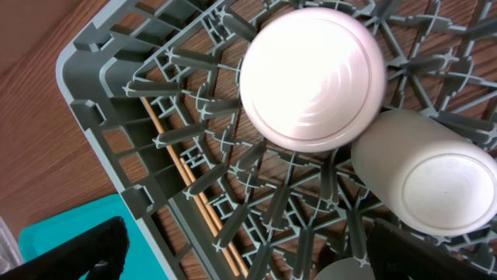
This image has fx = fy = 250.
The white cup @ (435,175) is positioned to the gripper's right.
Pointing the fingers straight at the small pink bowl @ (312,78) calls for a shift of 43 millimeters to the right and 38 millimeters up.
